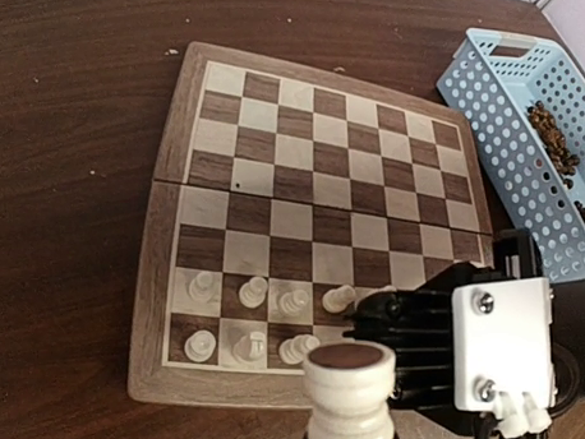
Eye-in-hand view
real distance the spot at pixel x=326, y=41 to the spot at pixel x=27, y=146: 313 mm
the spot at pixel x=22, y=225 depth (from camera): 268 mm
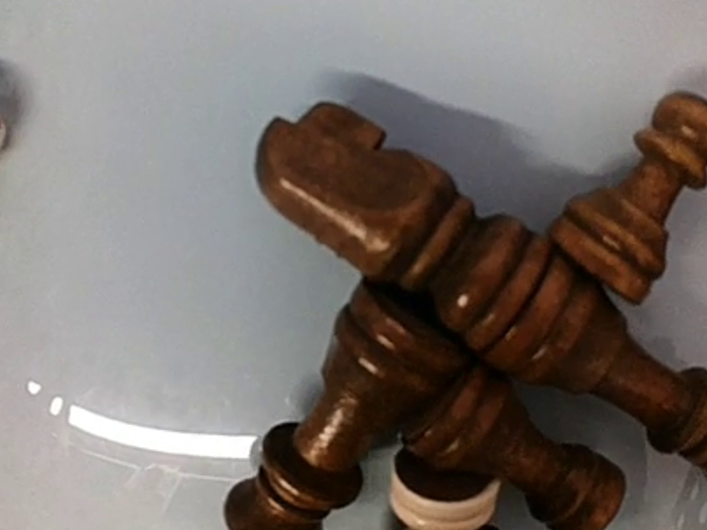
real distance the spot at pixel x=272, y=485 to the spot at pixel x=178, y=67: 63 mm
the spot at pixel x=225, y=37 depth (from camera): 82 mm
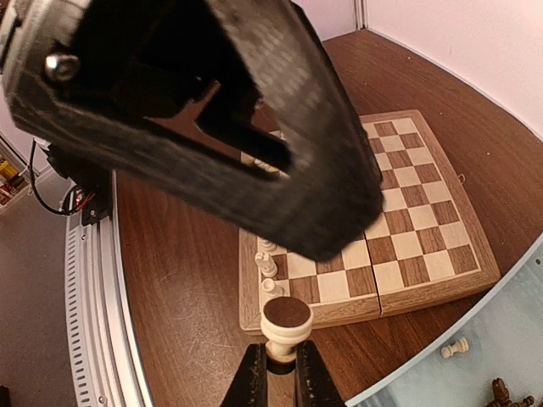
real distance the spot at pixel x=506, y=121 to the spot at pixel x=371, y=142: 285 mm
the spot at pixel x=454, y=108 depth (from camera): 428 mm
